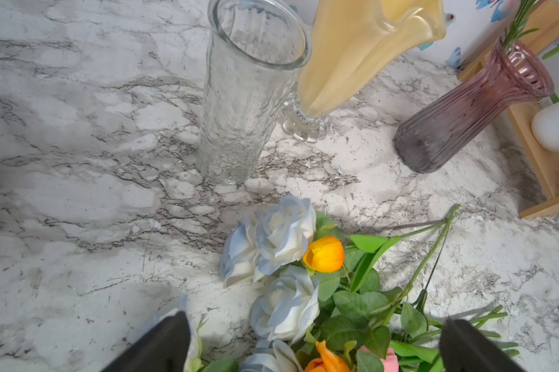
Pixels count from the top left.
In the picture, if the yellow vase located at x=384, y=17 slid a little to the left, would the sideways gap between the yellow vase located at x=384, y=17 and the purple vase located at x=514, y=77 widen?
Yes.
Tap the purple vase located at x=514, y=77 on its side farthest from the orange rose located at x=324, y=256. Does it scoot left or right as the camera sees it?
Left.
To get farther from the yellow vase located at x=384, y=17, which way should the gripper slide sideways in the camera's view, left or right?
Left.
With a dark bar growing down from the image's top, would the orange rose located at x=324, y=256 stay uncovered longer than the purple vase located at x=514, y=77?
Yes.
